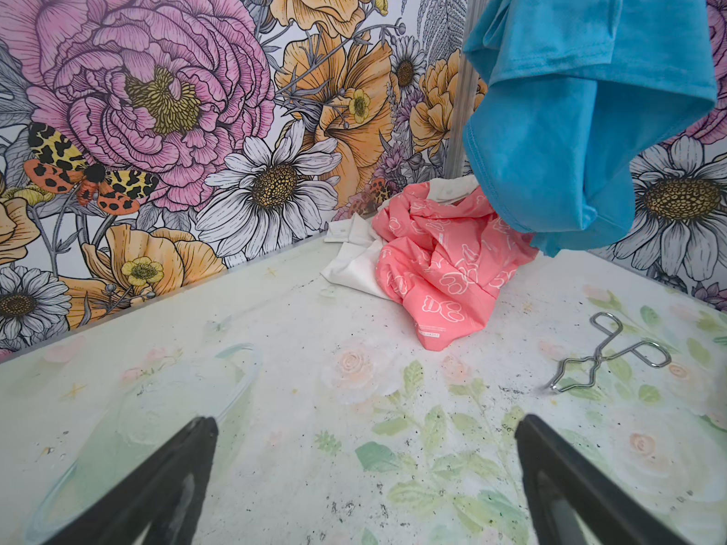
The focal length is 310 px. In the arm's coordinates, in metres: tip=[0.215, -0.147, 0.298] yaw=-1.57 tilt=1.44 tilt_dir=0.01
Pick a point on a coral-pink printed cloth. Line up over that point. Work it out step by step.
Coral-pink printed cloth: pixel (443, 266)
Spot straight below the gripper: below the picture
Error right in the picture ≈ 0.114 m
Error up in the picture ≈ 0.331 m
Picture right, in the arm's axes = (cos(yaw), sin(yaw)) = (cos(-1.57), sin(-1.57)) = (0.001, -1.000)
Picture up, in the arm's axes = (-sin(yaw), cos(yaw)) = (1.000, 0.001)
Move = error right × picture right + error up × picture up = 0.114 × (0.001, -1.000) + 0.331 × (1.000, 0.001) = (0.331, -0.114) m
Goal = tip + move = (0.215, -0.147) + (0.331, -0.114) = (0.546, -0.261) m
Distance to move = √(0.331² + (-0.114)²) = 0.350 m
Already lined up (within 0.02 m)? 0.350 ≥ 0.02, so no
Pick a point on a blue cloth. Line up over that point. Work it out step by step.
Blue cloth: pixel (581, 113)
Spot straight below the gripper: below the picture
Error right in the picture ≈ 0.179 m
Error up in the picture ≈ 0.224 m
Picture right, in the arm's axes = (cos(yaw), sin(yaw)) = (cos(-1.57), sin(-1.57)) = (0.001, -1.000)
Picture up, in the arm's axes = (-sin(yaw), cos(yaw)) = (1.000, 0.001)
Move = error right × picture right + error up × picture up = 0.179 × (0.001, -1.000) + 0.224 × (1.000, 0.001) = (0.224, -0.179) m
Goal = tip + move = (0.215, -0.147) + (0.224, -0.179) = (0.439, -0.326) m
Distance to move = √(0.224² + (-0.179)²) = 0.287 m
Already lined up (within 0.02 m)? 0.287 ≥ 0.02, so no
